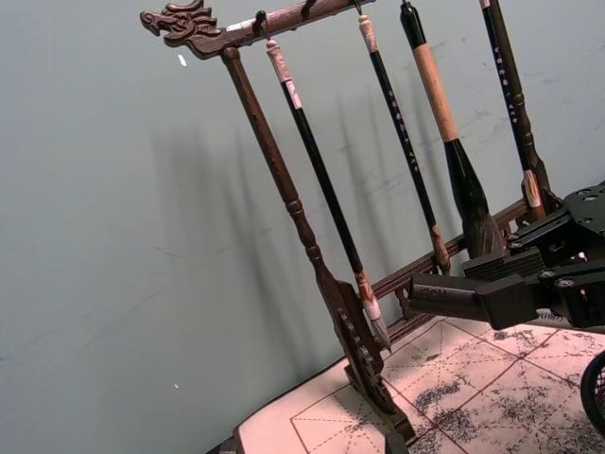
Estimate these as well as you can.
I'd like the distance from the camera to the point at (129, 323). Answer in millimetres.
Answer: 489 mm
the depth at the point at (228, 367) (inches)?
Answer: 21.5 in
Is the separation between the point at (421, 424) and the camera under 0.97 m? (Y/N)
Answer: Y
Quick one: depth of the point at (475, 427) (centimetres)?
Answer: 40.7 cm
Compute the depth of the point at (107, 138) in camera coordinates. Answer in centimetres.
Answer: 45.5 cm
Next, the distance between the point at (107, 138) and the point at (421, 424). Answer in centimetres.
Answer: 51.1 cm
